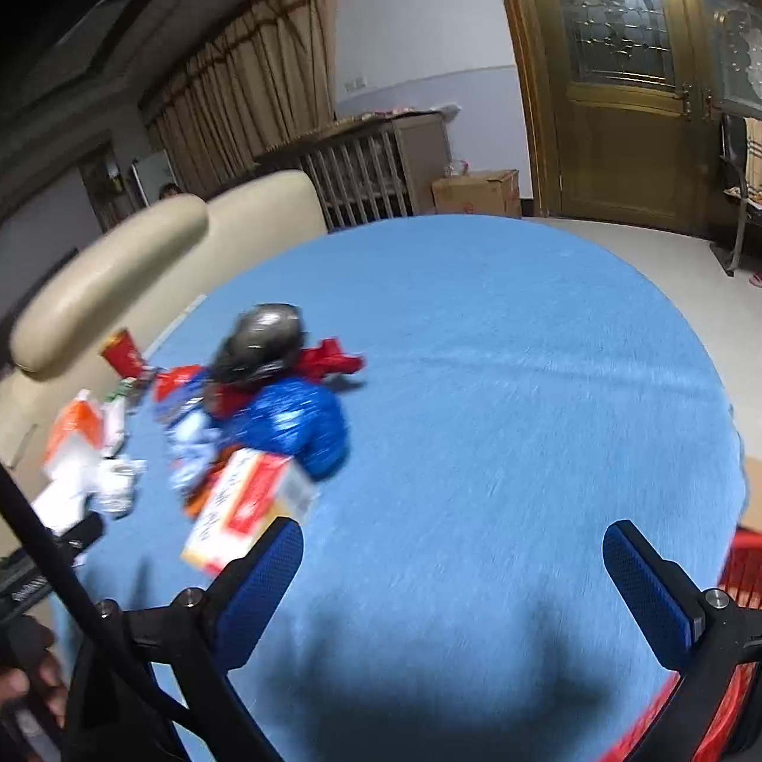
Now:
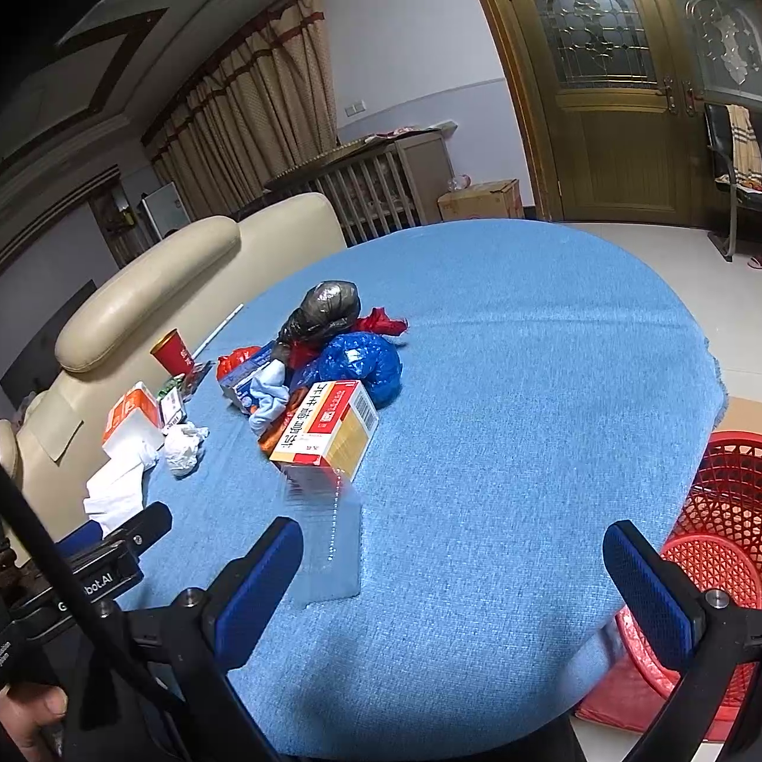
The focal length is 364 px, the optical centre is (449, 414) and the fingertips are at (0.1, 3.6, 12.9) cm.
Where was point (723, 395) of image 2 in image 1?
[745, 489]
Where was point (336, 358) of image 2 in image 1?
[266, 419]
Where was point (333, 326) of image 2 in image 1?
[267, 369]
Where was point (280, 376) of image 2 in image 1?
[203, 432]
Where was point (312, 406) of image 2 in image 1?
[232, 488]
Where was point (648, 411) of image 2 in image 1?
[661, 531]
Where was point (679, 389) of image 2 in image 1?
[701, 497]
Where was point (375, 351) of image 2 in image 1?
[313, 414]
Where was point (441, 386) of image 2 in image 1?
[399, 458]
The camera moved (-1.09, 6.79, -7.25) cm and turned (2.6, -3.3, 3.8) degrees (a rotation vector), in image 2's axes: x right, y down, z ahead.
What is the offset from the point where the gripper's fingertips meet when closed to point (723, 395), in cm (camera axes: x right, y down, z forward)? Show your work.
In image 1: (745, 489)
Lens distortion: too large to triangulate
Depth: about 24.6 cm
Right of the camera: about 23.4 cm
Down from the camera: about -1.6 cm
From the fingertips = (right, down, depth) - fingertips = (23.4, -1.6, 24.6) - (0.1, 3.6, 12.9) = (23.3, -5.2, 11.7) cm
Between the fingers? no
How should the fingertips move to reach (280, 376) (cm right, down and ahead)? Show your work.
In image 1: (203, 432)
Lens distortion: too large to triangulate
Depth: about 29.4 cm
Right of the camera: about -14.9 cm
Down from the camera: about -3.3 cm
From the fingertips = (right, down, depth) - fingertips = (-14.9, -3.3, 29.4) - (0.1, 3.6, 12.9) = (-15.0, -6.9, 16.5) cm
Between the fingers? no
